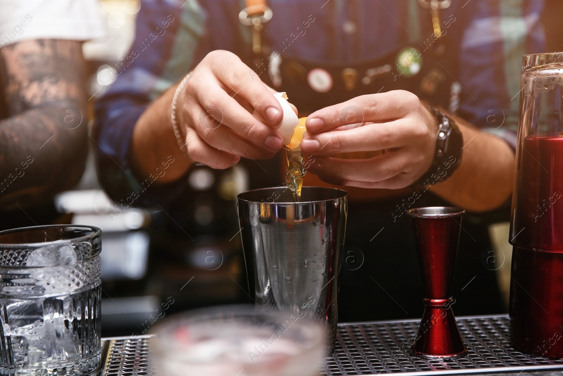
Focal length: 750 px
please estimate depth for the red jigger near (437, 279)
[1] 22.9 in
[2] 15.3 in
[1] 22.9 in
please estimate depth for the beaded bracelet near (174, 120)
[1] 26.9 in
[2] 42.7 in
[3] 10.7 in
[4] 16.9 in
[1] 26.9 in
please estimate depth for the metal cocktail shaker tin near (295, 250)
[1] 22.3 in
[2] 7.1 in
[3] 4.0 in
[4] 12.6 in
[1] 22.3 in
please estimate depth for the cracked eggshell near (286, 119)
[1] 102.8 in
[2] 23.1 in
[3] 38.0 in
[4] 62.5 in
[2] 23.1 in
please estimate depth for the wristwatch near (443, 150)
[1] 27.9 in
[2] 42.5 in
[1] 27.9 in
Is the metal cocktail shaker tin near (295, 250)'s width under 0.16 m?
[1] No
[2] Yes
[2] Yes
